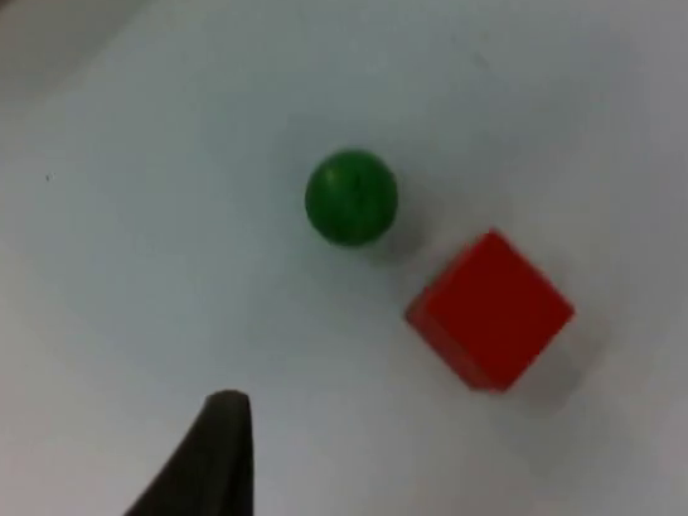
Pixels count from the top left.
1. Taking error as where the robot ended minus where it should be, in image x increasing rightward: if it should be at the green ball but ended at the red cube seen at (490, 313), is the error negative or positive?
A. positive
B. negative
A.
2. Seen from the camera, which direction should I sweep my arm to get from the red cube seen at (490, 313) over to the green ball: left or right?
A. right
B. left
B.
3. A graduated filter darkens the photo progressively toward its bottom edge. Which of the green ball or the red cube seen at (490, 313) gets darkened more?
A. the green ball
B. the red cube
B.
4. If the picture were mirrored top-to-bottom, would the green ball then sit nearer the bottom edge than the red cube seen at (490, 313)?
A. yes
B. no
A.
